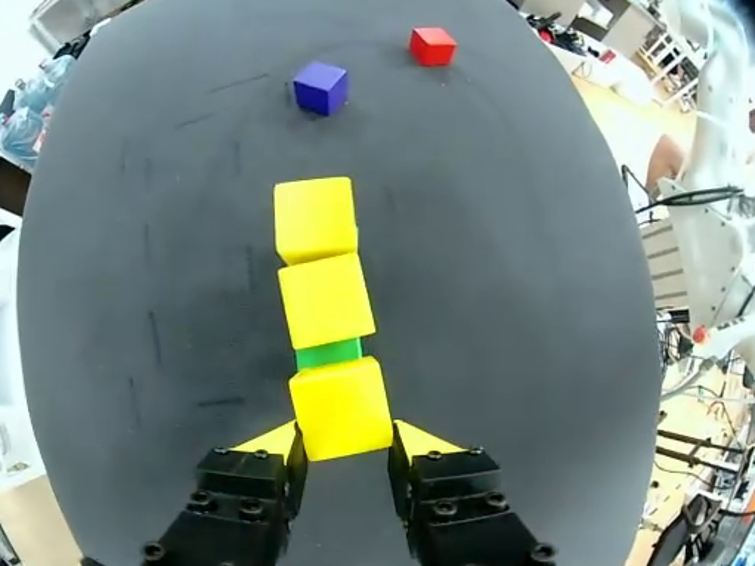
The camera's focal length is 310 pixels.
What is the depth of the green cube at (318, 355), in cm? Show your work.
True size ~ 2.5 cm
Edge pixels: (295, 361), (360, 347)
Apparent size = sqrt((360 - 295)**2 + (361 - 347)**2) = 66 px
Distance from the camera = focal length * true size / apparent size = 310 * 2.5 / 66 = 11.7 cm
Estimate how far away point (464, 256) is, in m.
0.204
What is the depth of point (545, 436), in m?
0.192
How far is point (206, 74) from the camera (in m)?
0.220
